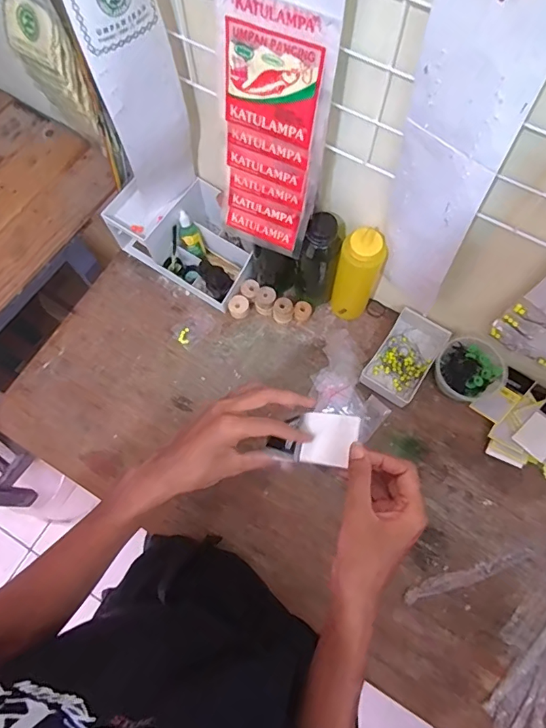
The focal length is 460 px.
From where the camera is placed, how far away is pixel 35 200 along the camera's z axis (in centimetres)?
75.2

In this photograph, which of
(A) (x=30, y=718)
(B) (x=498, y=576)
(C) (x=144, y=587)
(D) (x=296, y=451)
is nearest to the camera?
(A) (x=30, y=718)

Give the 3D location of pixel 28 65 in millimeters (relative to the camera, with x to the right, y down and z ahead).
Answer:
(-339, -413, 641)

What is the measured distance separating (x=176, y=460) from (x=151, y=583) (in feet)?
0.612

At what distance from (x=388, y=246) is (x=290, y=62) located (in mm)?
268

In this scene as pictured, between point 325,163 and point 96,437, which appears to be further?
point 96,437

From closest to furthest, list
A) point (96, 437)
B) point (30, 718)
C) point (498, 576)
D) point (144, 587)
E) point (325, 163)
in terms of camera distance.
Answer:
1. point (30, 718)
2. point (144, 587)
3. point (325, 163)
4. point (498, 576)
5. point (96, 437)

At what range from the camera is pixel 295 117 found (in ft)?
1.509

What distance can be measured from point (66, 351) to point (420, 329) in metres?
0.578

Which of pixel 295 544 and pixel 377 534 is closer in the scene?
pixel 377 534

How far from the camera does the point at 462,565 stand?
2.112ft

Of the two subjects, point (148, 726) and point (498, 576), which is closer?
point (148, 726)

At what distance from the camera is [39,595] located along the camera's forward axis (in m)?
0.407

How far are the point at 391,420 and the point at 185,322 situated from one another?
0.368 m

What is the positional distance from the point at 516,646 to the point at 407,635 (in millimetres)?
138

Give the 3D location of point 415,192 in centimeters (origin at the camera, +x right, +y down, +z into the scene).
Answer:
(15.3, -18.4, 49.6)

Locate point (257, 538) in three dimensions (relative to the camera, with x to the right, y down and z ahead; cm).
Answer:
(-2.2, 25.0, 66.4)

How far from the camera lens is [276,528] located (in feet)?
2.189

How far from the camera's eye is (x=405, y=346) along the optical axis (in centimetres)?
74.3

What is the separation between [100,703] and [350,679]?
0.188 m

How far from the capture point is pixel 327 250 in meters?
0.629

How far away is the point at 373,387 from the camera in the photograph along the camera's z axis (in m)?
0.723

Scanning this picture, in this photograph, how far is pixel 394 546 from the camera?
384mm
